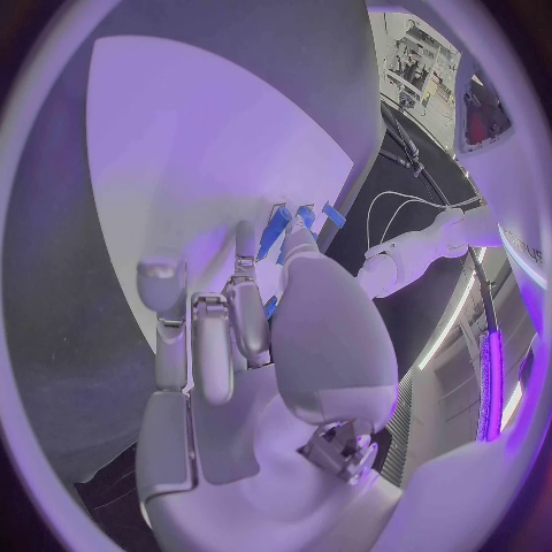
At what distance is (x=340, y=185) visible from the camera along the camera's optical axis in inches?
11.39

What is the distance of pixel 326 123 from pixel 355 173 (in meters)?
0.30

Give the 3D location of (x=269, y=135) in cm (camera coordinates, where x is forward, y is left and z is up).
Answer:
(8.9, 0.0, 7.6)

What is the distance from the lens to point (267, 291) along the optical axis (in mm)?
296

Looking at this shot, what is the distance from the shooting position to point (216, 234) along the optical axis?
10.8cm

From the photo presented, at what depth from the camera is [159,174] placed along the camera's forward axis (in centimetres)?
5.4

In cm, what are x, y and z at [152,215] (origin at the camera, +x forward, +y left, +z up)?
(6.2, 5.8, 2.4)

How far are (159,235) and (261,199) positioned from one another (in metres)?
0.08

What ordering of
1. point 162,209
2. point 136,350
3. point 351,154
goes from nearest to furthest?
point 162,209 < point 136,350 < point 351,154

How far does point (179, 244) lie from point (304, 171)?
13.4cm

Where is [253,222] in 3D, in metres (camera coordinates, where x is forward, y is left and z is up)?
(0.134, 0.015, 0.038)

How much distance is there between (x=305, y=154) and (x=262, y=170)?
0.193 feet

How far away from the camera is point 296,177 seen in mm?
145

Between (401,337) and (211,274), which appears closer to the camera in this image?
(211,274)

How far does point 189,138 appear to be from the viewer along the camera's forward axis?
0.06 m

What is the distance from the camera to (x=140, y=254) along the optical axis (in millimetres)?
66

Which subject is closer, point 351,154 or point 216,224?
point 216,224

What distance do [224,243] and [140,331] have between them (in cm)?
9.3

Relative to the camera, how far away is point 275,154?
0.344 feet

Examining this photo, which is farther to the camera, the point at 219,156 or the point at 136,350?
the point at 136,350

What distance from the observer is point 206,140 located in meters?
0.06

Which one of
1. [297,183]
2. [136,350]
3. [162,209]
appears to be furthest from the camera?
[297,183]

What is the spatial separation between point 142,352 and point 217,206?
0.420 feet
